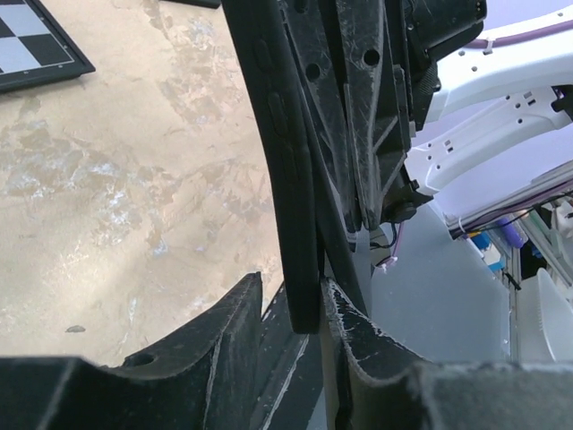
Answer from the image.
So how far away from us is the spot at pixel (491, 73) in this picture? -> About 32.2 centimetres.
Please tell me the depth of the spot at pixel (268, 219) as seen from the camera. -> About 53.7 centimetres.
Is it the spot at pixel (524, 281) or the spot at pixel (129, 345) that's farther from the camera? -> The spot at pixel (524, 281).
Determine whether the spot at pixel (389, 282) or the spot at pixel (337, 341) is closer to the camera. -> The spot at pixel (337, 341).
